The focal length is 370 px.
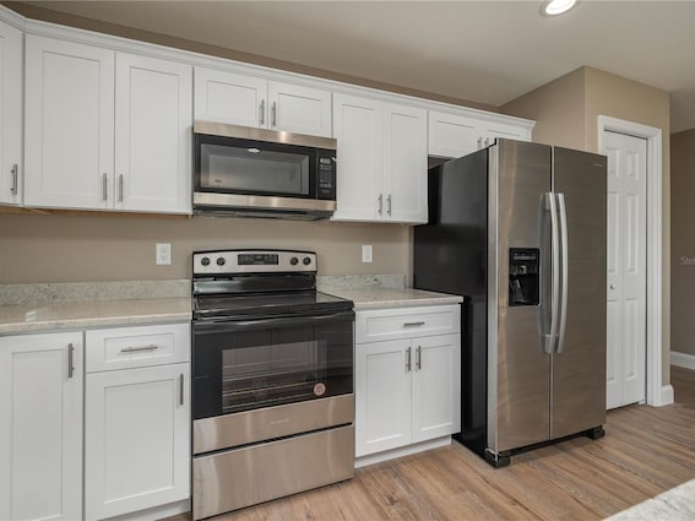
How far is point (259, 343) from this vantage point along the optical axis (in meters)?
1.74

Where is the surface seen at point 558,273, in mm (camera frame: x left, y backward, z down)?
(-1195, -2161, 77)

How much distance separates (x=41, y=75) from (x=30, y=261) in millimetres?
927

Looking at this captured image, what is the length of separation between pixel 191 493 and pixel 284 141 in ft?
5.88

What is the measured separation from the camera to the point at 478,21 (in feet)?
7.22

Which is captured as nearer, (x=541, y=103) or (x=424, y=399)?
(x=424, y=399)

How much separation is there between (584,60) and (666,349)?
2389mm

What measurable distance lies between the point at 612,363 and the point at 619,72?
7.19 ft

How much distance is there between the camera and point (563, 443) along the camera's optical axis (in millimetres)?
2397

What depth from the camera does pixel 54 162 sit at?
1.68 meters

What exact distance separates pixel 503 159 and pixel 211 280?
1801 mm

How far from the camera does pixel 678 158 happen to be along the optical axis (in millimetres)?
4234

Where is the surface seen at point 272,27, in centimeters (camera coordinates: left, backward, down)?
(45, -221, -140)

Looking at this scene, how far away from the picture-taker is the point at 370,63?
8.69 feet

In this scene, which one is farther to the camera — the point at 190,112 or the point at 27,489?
the point at 190,112

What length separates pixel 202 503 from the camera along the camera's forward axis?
162 centimetres

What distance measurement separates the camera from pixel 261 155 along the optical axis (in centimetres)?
200

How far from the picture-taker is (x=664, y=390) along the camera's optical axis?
10.1ft

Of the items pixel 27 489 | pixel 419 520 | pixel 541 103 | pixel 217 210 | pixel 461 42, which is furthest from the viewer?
pixel 541 103

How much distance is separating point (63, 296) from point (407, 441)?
6.78ft

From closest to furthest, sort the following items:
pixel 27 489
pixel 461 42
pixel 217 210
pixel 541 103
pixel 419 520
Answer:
pixel 27 489, pixel 419 520, pixel 217 210, pixel 461 42, pixel 541 103

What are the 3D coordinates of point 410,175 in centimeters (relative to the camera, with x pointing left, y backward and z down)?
(-42, -252, -57)

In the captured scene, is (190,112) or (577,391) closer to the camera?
(190,112)
